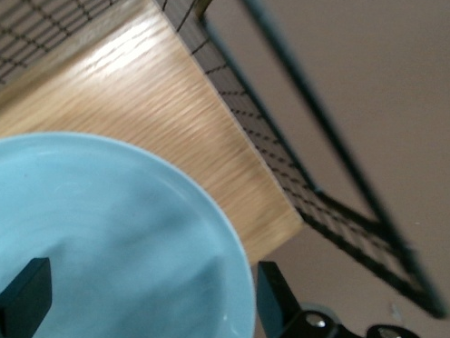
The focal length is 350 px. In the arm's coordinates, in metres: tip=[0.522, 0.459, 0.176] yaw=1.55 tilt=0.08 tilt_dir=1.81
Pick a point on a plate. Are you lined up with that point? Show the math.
Plate: pixel (151, 277)
Going straight down, the gripper lands at: (157, 261)
Error right in the image ≈ -0.003 m
Error up in the image ≈ -0.008 m
Image right, in the arm's axes = (cos(yaw), sin(yaw)) = (cos(1.55), sin(1.55)) = (0.021, 1.000)
Image up, in the arm's axes = (-sin(yaw), cos(yaw)) = (-1.000, 0.021)
Move = error right × image right + error up × image up = -0.003 × (0.021, 1.000) + (-0.008) × (-1.000, 0.021) = (0.008, -0.003) m
New position = tip + move = (0.522, 0.459) + (0.008, -0.003) = (0.530, 0.456) m
Length of the move = √(0.008² + (-0.003)²) = 0.009 m
Lined up (within 0.02 m)? 0.009 < 0.02, so yes
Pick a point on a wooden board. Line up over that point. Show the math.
Wooden board: pixel (122, 80)
Going straight down, the gripper lands at: (157, 261)
Error right in the image ≈ -0.015 m
Error up in the image ≈ 0.089 m
Image right, in the arm's axes = (cos(yaw), sin(yaw)) = (cos(1.55), sin(1.55)) = (0.021, 1.000)
Image up, in the arm's axes = (-sin(yaw), cos(yaw)) = (-1.000, 0.021)
Move = error right × image right + error up × image up = -0.015 × (0.021, 1.000) + 0.089 × (-1.000, 0.021) = (-0.089, -0.013) m
New position = tip + move = (0.522, 0.459) + (-0.089, -0.013) = (0.433, 0.446) m
Length of the move = √((-0.089)² + (-0.013)²) = 0.090 m
Lined up already (within 0.02 m)? 0.090 ≥ 0.02, so no
